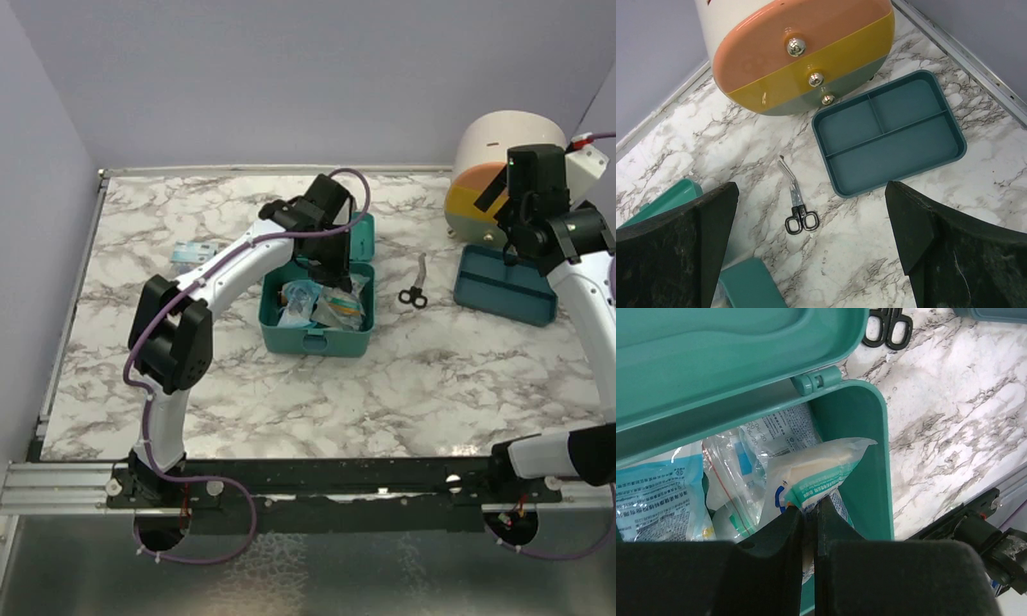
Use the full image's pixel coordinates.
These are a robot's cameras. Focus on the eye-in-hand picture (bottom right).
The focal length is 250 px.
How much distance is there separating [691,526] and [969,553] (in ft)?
0.576

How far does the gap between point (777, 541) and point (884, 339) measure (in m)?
0.241

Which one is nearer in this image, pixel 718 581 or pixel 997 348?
pixel 718 581

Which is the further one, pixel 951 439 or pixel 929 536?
pixel 929 536

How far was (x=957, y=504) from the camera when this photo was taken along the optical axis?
1.528ft

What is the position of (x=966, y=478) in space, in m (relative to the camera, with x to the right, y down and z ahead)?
(0.252, 0.023, 0.440)

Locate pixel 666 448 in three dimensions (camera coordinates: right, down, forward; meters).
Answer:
(-0.062, -0.006, 0.098)

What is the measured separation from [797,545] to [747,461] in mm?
109

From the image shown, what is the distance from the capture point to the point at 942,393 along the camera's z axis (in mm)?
324

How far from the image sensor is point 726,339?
110 mm

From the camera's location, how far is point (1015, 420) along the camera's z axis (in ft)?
1.395

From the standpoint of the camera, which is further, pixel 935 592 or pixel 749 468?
pixel 749 468

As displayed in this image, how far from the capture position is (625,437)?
97 mm

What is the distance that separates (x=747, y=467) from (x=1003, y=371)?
0.388 m

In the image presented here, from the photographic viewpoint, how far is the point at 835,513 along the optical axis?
103mm

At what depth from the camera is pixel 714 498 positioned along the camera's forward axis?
0.192m

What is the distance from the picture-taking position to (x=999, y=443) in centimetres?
43.5
